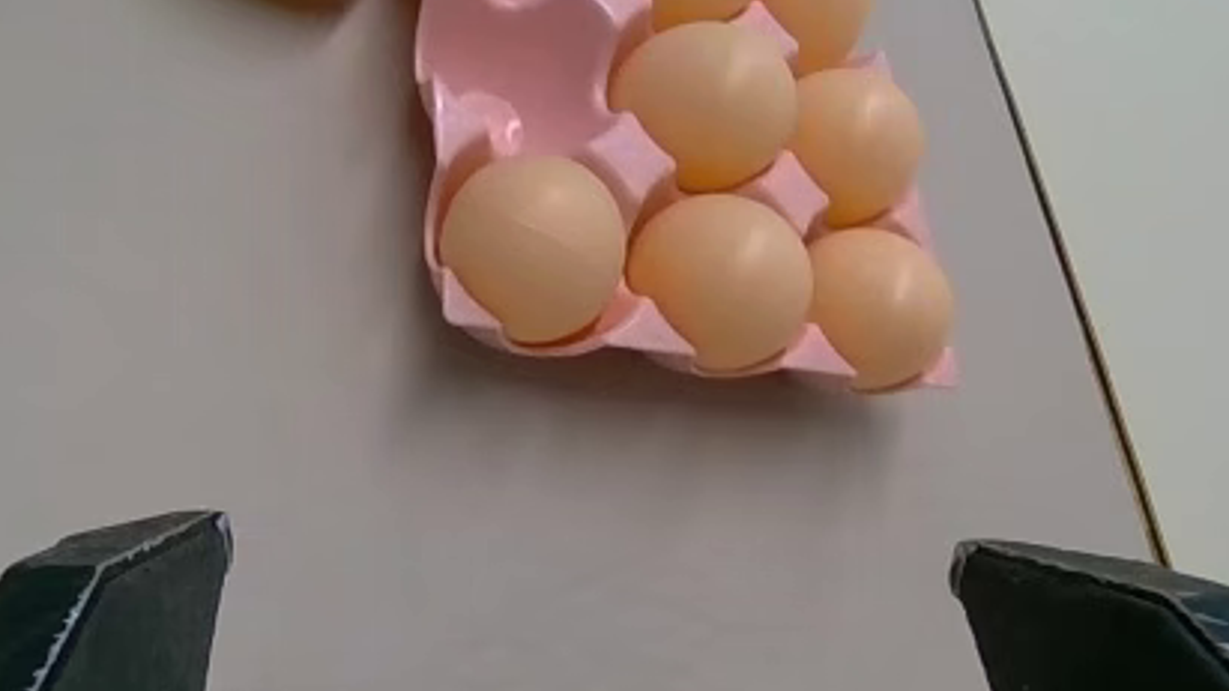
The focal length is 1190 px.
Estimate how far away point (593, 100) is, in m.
0.270
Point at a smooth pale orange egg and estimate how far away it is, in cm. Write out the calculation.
Position in the image: (725, 267)
Edge pixels: (670, 210), (788, 345)
Span in pixels = sqrt((788 - 670)**2 + (345 - 210)**2) = 179 px
Actual span ~ 3.9 cm
Depth = focal length * actual span / span in pixels = 1190 * 3.9 / 179 = 25.9 cm
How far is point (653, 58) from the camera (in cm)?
27.1
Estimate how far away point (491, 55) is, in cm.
26.7
